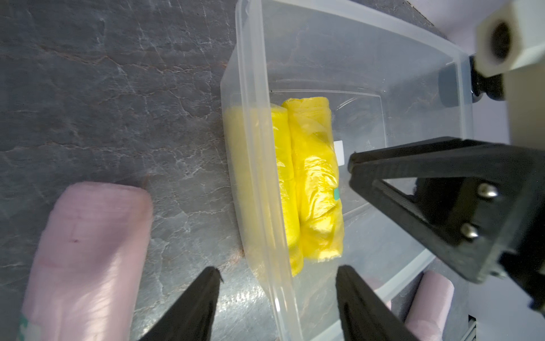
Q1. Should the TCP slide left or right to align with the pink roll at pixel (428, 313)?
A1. right

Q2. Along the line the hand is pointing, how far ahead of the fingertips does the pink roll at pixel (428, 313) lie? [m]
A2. 0.124 m

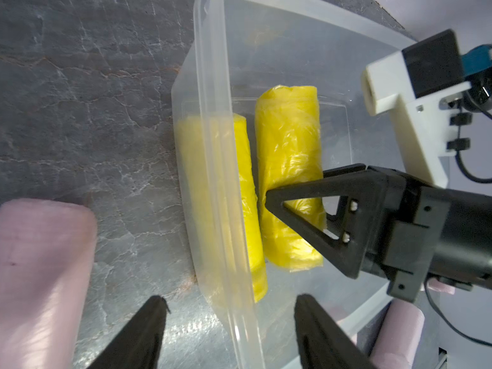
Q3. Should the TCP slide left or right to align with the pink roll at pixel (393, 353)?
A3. right

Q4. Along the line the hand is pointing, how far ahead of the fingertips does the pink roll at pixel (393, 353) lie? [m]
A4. 0.118 m

